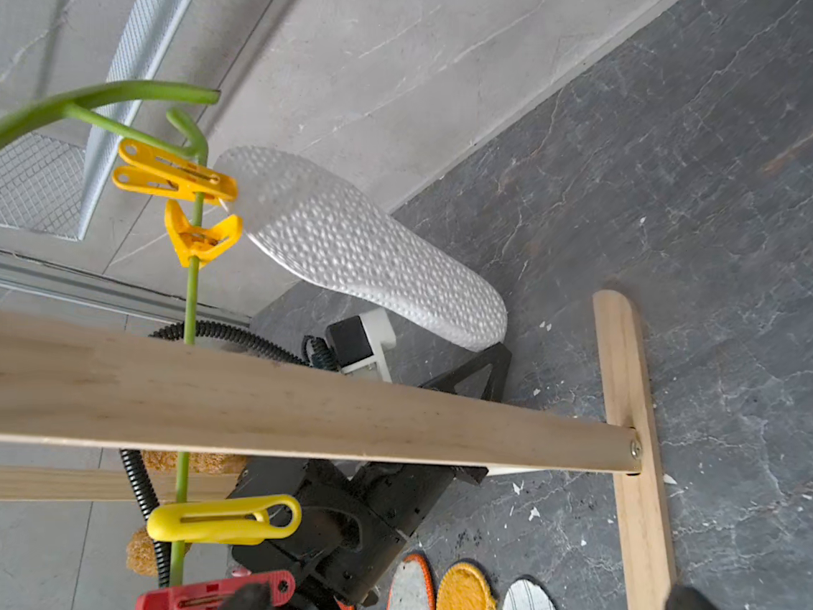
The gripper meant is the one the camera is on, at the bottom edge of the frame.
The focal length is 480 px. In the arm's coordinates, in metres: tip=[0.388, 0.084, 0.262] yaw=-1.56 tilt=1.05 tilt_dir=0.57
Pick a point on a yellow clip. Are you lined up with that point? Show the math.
Yellow clip: at (233, 521)
Going straight down, the gripper lands at: (785, 558)
Error right in the image: about -0.135 m
Error up in the image: about 0.015 m
Image right, in the arm's axes = (cos(yaw), sin(yaw)) = (cos(-1.56), sin(-1.56)) = (0.011, -1.000)
Image up, in the arm's axes = (-sin(yaw), cos(yaw)) = (1.000, 0.011)
Move = error right * image right + error up * image up = -0.135 * (0.011, -1.000) + 0.015 * (1.000, 0.011) = (0.014, 0.135) m
Goal = tip + move = (0.388, 0.084) + (0.014, 0.135) = (0.402, 0.219) m
Distance to move = sqrt(0.014^2 + 0.135^2) = 0.136 m
Lined up (within 0.02 m)? 0.136 >= 0.02, so no
